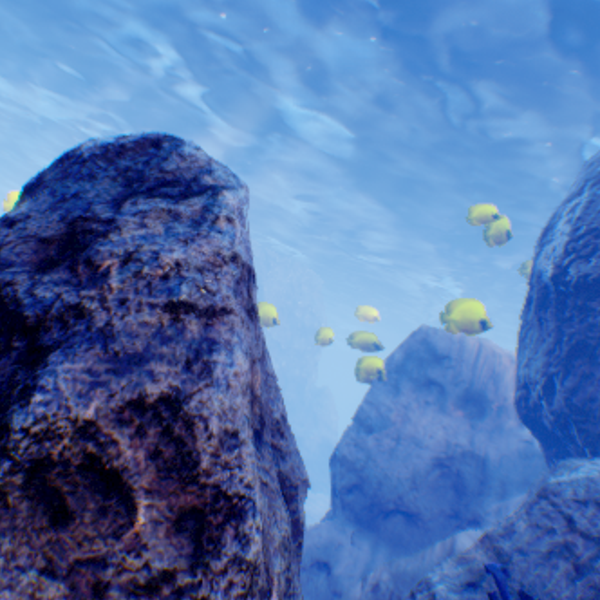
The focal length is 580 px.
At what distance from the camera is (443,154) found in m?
17.6

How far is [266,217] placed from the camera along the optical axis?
101ft

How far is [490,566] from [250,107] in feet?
58.6

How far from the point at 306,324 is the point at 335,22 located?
81.9 ft

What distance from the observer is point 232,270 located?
2.17 metres

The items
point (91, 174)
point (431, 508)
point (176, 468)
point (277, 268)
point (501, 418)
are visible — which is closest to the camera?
point (176, 468)

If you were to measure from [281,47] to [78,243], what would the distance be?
47.4 feet

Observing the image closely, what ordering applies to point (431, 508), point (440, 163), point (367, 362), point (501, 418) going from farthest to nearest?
point (440, 163) > point (367, 362) > point (501, 418) > point (431, 508)

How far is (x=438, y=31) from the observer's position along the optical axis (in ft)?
40.9

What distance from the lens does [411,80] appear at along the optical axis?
14.5 m

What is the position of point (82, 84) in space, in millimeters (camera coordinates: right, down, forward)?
(-8500, -8430, 21777)

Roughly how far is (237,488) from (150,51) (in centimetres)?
1831

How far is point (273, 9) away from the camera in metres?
13.6

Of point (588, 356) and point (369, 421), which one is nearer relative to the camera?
point (588, 356)

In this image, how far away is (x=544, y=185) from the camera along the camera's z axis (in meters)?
17.4

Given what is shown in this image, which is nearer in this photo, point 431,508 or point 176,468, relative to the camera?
point 176,468

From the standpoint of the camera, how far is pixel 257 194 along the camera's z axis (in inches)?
1078

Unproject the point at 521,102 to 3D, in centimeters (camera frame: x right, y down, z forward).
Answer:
(527, -477, 1389)

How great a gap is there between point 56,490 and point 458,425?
28.6 feet

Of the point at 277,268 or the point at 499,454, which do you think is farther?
the point at 277,268

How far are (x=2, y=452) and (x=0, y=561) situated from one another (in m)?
0.27

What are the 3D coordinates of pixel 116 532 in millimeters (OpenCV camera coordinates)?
(-518, 647, 1631)

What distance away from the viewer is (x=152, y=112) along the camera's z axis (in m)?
22.2
